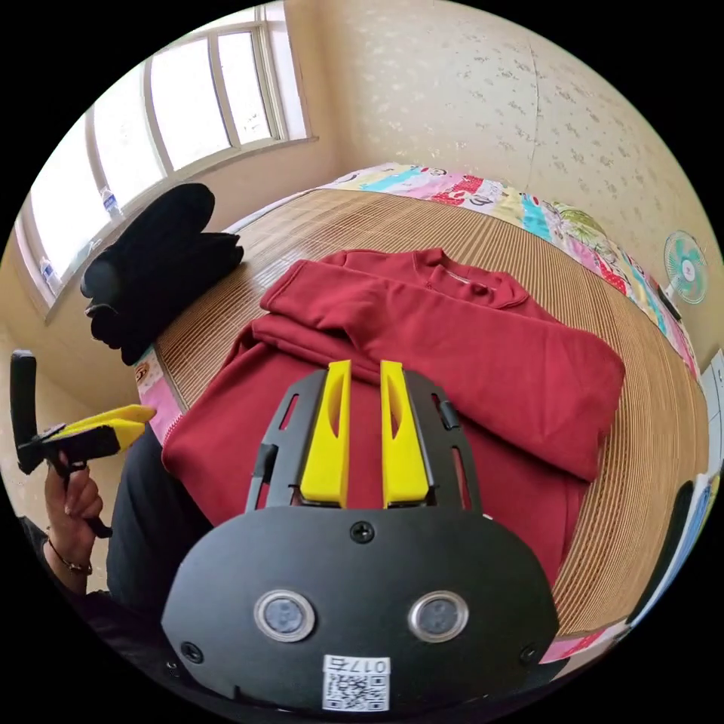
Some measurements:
Operator: Tell me the depth offset from point [290, 510] to point [464, 228]. Round it. Reply in plain English.
Robot: 15 inches.
Operator: Where along the depth axis is point [371, 224], counting from the camera? Round it. Reply in plain English.
Robot: It's about 19 inches away.
Operator: depth of point [444, 459]
Round it. Reply in plain English.
Robot: Somewhere near 3 inches.
Operator: How far does point [258, 238] lie from the point of view of this shot? Round it. Reply in plain English.
Robot: It's roughly 20 inches from the lens.
Operator: Find the depth of point [191, 302]. Round it. Reply in plain English.
Robot: That's 15 inches.
Operator: So how far away from us is point [311, 437] in this picture? Round it. Reply in plain English.
Robot: It's roughly 3 inches from the lens.
Operator: What's the length of the vector from point [191, 302] to point [371, 224]? Round it. Reply in plain English.
Robot: It comes to 19 inches.
Operator: Point [311, 437] is how far from point [464, 228]? Round it. Reply in plain English.
Robot: Around 24 inches, point to point.
